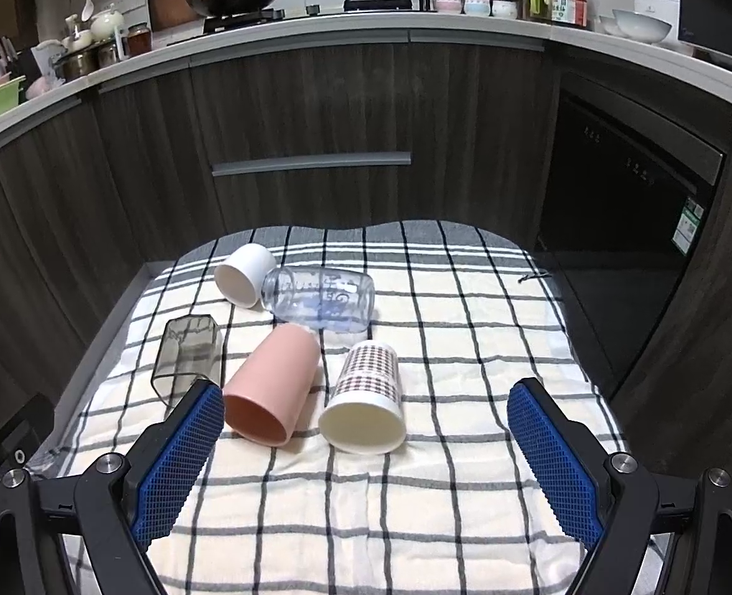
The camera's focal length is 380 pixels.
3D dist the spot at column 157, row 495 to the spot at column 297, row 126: 103.4 centimetres.
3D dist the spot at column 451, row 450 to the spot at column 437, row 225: 39.0 centimetres.
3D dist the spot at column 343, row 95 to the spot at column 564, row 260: 73.3 centimetres.
